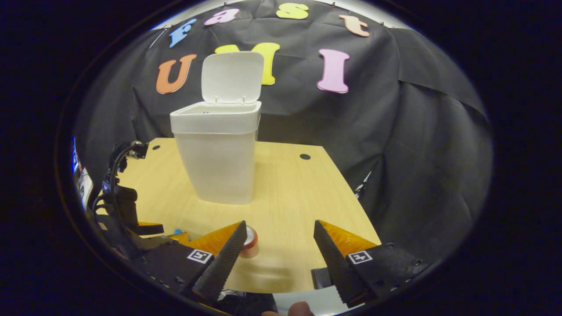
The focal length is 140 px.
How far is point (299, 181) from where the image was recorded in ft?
1.66

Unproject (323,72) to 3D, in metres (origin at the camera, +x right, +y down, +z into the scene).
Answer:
(0.195, -0.486, 0.511)

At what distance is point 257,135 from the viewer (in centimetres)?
71.8

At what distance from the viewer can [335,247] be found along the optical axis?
83 millimetres

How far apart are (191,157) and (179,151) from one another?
1.42 inches

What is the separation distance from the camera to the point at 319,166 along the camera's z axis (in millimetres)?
603

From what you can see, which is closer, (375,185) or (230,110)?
(230,110)

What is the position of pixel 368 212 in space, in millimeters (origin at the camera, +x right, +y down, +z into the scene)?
(646, 424, 846)

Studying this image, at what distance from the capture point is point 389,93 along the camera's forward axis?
19.78 inches

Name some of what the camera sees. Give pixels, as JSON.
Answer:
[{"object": "paper", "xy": [178, 231]}]

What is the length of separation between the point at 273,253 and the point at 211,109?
47.2 cm

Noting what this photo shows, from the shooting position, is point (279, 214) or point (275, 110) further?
point (275, 110)

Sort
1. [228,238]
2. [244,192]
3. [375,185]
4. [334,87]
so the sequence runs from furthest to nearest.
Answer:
[375,185], [334,87], [244,192], [228,238]

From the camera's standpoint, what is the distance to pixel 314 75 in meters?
0.53

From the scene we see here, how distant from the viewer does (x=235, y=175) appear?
0.32 m

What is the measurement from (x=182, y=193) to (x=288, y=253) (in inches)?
15.09

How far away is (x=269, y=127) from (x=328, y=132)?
315mm

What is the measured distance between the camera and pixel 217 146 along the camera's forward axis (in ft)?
0.87
